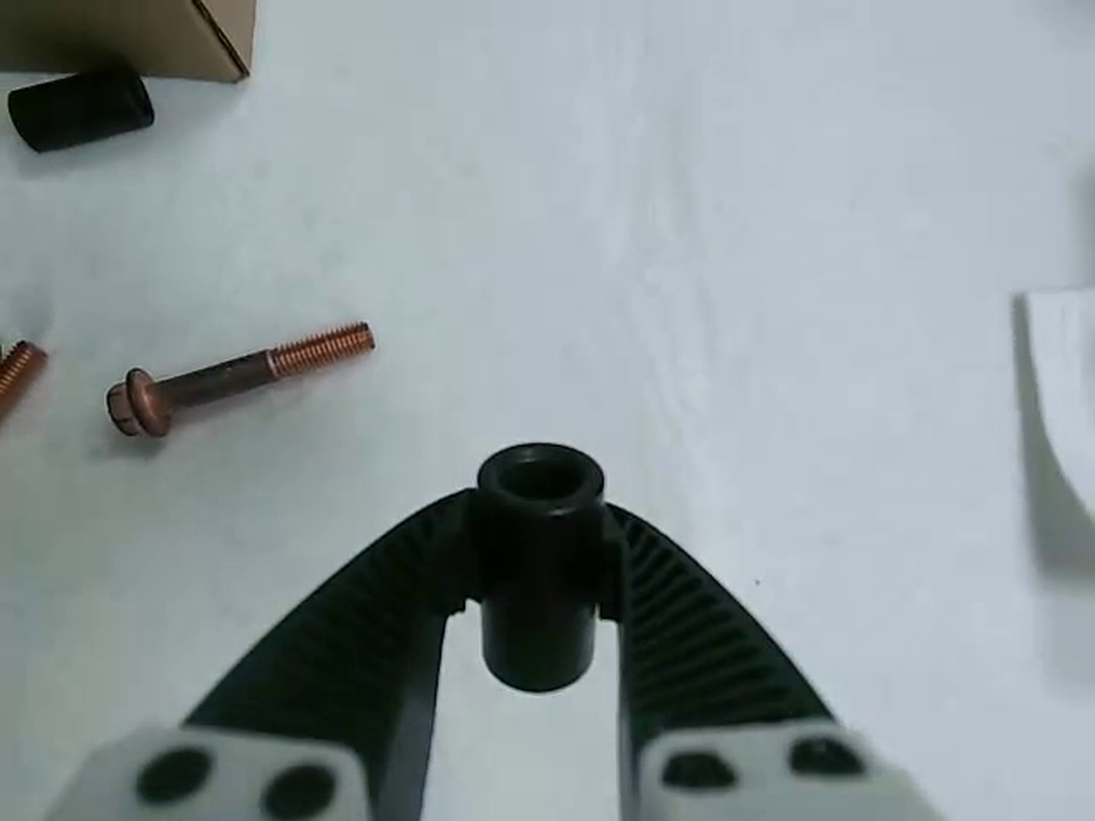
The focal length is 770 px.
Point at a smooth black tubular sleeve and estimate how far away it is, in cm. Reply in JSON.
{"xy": [89, 106], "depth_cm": 22.2}
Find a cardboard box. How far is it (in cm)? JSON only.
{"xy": [168, 38], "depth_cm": 21.9}
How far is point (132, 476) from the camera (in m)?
0.226
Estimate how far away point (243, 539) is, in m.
0.226
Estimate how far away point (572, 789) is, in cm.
22.2
